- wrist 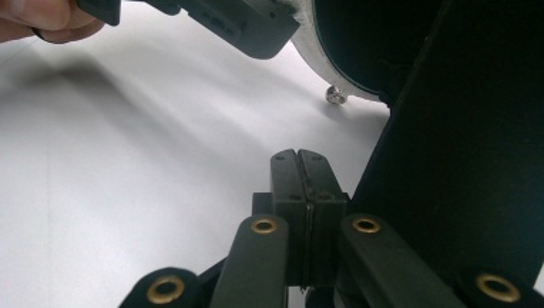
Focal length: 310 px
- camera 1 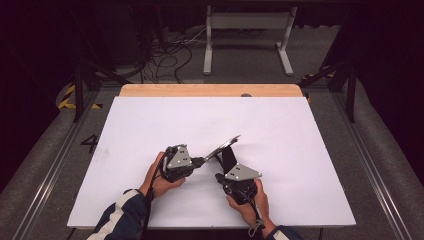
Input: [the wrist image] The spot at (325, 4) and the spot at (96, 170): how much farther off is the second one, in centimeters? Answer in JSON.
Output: {"value_cm": 2.8}
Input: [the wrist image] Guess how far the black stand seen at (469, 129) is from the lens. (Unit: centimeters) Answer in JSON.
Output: {"value_cm": 7.3}
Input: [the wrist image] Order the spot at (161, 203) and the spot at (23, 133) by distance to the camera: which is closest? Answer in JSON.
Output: {"value": "spot at (161, 203)"}
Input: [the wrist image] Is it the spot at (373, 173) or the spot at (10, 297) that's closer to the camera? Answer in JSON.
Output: {"value": "spot at (373, 173)"}
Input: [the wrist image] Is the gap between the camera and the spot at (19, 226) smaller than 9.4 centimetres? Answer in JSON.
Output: {"value": false}
